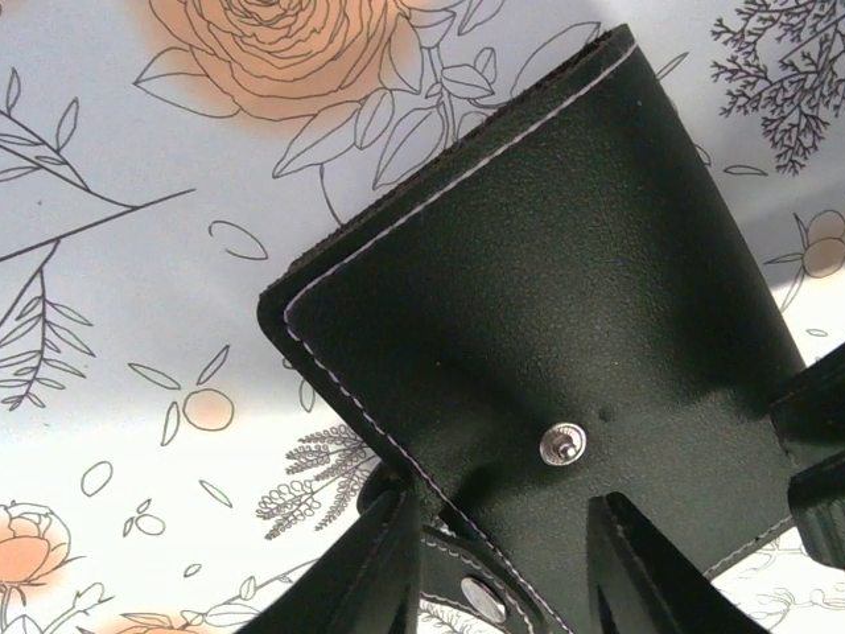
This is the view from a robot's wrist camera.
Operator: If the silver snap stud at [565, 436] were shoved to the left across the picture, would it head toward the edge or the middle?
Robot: the middle
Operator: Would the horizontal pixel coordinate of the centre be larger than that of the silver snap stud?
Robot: no
